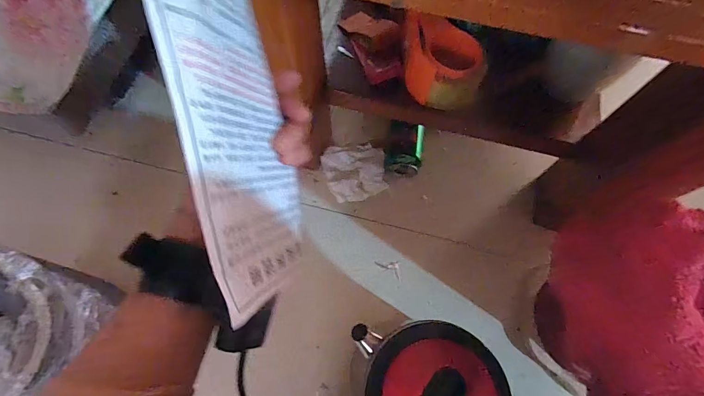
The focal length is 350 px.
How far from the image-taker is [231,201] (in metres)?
0.181

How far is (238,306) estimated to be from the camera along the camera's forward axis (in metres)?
0.170

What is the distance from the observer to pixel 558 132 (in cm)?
55.2

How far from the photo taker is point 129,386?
217 mm

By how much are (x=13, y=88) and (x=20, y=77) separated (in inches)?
0.63

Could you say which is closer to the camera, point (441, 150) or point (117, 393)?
point (117, 393)

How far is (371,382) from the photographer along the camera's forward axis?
0.320 metres

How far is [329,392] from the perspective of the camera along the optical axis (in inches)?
20.75

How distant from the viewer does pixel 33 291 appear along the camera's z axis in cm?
30.7

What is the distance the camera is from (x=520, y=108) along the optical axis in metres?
0.554

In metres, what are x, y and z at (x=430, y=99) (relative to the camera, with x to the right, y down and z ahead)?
(0.115, -0.143, 0.516)

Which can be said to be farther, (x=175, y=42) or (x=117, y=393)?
(x=117, y=393)

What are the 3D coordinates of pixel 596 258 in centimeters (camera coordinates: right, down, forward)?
(13.5, 3.4, 19.6)

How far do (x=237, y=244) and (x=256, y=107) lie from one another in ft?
0.314

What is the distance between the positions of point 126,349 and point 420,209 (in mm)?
505

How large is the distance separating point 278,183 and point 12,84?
0.382m

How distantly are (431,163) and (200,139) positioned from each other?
0.542 metres

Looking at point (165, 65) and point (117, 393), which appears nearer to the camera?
point (165, 65)

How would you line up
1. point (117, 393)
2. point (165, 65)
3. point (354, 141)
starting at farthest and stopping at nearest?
1. point (354, 141)
2. point (117, 393)
3. point (165, 65)

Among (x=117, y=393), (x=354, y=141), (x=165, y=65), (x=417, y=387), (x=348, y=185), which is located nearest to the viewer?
(x=165, y=65)

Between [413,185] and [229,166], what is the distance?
1.658 feet

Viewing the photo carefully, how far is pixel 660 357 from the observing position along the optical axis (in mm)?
158

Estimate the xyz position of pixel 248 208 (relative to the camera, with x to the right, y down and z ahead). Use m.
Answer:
(-0.058, 0.006, 0.200)
